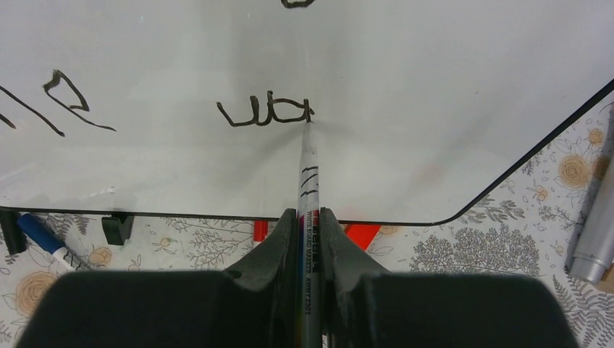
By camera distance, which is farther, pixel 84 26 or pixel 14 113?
pixel 14 113

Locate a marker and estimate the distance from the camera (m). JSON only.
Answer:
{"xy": [308, 174], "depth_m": 0.151}

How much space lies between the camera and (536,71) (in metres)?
0.145

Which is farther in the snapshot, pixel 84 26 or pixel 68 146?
pixel 68 146

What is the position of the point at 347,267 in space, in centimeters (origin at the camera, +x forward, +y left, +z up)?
(7.7, -0.9, -2.2)

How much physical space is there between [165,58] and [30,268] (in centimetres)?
26.5

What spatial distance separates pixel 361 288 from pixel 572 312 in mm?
452

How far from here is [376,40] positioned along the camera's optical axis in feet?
0.436

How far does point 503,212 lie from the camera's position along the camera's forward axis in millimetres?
349

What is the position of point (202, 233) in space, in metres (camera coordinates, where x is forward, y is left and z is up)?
(0.301, 0.104, -0.053)

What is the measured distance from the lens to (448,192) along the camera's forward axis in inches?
9.69

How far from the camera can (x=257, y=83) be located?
0.153 metres

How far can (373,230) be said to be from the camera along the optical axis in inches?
12.27

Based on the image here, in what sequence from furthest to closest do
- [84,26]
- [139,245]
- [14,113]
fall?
[139,245]
[14,113]
[84,26]

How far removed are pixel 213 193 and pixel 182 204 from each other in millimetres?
35

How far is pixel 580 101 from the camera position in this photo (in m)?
0.162

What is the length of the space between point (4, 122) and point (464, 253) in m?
0.394

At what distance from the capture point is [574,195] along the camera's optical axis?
36.4cm
